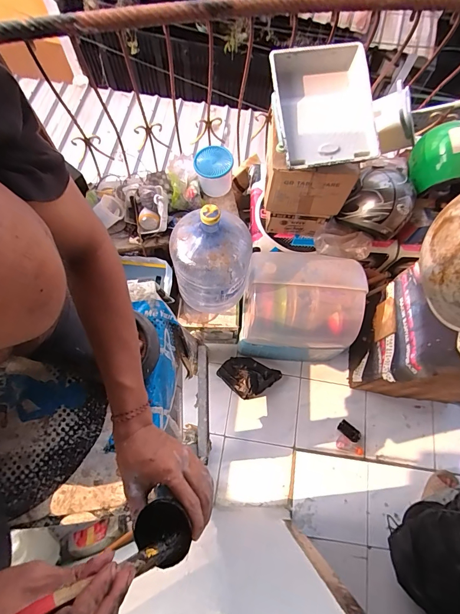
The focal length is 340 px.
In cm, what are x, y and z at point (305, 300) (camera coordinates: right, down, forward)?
(26.4, -2.2, 119.2)

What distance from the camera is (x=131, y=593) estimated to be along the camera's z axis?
759mm

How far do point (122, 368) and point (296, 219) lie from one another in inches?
41.36

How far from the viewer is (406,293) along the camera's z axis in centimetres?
112.1

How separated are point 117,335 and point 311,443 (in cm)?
127.2

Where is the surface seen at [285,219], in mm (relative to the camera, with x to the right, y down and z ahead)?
(211, -335, 1297)

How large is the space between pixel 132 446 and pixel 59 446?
0.183m

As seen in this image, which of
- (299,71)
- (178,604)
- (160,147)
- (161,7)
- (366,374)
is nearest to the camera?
(178,604)

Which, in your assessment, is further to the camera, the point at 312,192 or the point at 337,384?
the point at 337,384

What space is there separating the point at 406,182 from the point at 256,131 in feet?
2.722

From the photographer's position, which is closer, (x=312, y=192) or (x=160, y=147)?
(x=312, y=192)

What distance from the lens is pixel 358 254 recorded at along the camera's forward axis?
1.290 meters

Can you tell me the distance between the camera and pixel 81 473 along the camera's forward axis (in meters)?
0.486

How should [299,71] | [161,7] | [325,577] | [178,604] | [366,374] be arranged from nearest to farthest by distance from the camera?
[178,604], [325,577], [161,7], [299,71], [366,374]

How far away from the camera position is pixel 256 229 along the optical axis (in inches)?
54.66

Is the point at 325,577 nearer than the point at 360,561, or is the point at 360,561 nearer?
the point at 325,577

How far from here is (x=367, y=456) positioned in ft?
4.636

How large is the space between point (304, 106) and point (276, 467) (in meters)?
1.344

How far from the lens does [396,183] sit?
115.9 centimetres

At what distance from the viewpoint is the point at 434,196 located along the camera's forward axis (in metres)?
1.234

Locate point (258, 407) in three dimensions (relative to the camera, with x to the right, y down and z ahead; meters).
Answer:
(0.126, 0.442, 1.492)

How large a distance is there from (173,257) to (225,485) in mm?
945

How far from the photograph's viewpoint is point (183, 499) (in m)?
0.357
